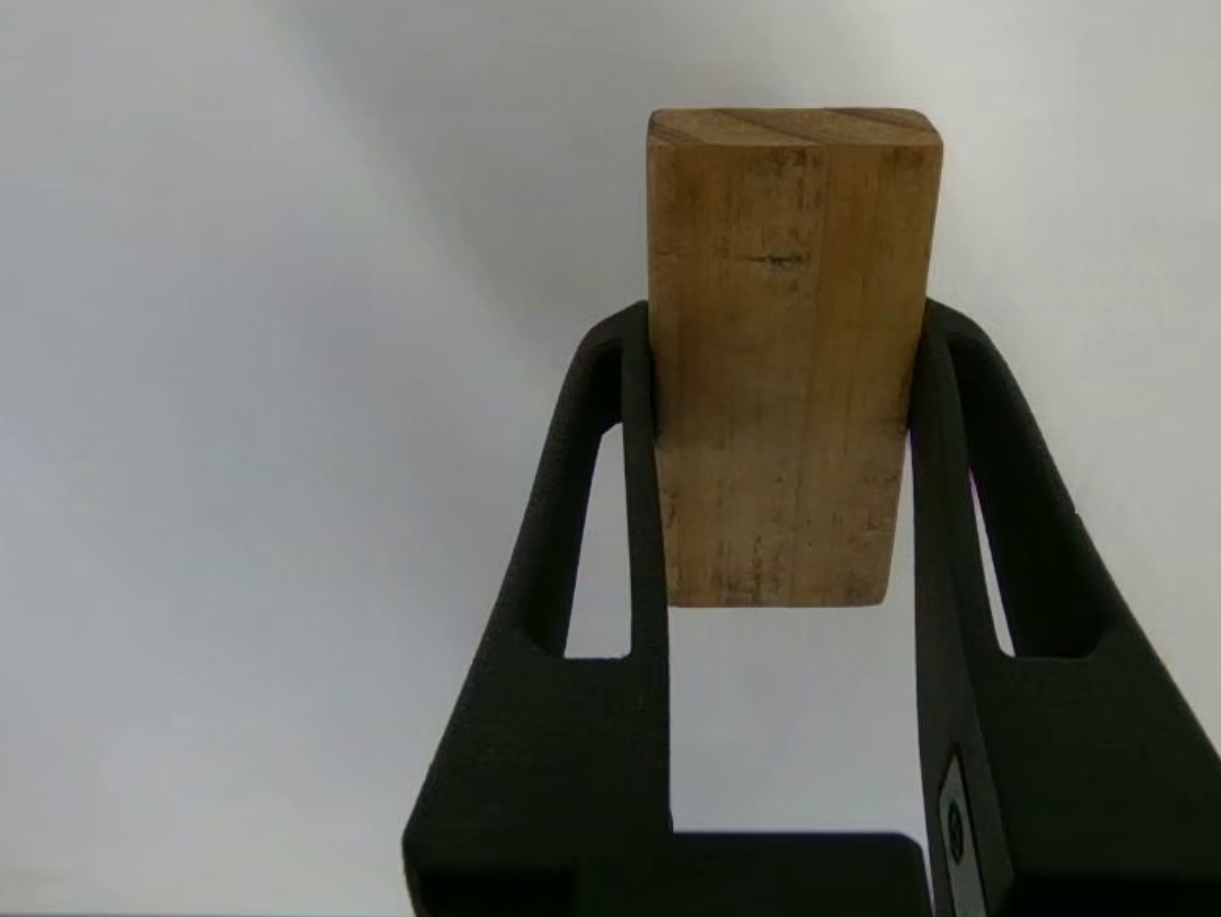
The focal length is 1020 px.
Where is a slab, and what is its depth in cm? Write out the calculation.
Position in the image: (791, 283)
Edges: (653, 358), (914, 358)
Span in the image = 914 - 653 = 261 px
Physical span: about 3.3 cm
Distance = focal length * physical span / span in the image = 1020 * 3.3 / 261 = 12.9 cm
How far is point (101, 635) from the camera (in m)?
0.24
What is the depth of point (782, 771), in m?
0.27
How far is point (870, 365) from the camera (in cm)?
13.0
